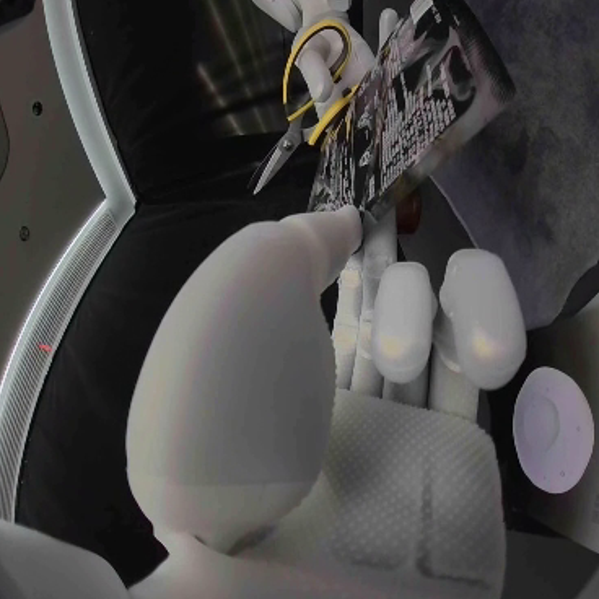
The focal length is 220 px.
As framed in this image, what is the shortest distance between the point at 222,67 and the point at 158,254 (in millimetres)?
908

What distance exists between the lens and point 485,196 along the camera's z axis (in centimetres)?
16.4

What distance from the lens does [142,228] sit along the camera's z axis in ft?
3.979

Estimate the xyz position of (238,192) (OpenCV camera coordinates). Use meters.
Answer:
(-0.355, -0.489, 1.178)

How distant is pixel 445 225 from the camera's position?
0.844 feet

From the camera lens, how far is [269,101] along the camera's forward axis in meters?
1.068

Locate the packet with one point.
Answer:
(407, 103)

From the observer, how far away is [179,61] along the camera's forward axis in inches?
32.64

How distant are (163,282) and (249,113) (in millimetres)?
911

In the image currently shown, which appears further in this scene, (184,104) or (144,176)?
(144,176)

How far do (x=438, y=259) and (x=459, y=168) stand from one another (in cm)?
11.5

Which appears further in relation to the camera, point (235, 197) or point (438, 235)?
point (235, 197)

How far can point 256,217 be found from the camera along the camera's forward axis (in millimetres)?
1054

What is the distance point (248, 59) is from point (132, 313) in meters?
1.209

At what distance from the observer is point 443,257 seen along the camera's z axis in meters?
0.269

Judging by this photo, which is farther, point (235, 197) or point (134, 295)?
point (235, 197)

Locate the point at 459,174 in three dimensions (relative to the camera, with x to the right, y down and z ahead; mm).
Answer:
(192, -117, 203)

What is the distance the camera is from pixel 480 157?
161mm
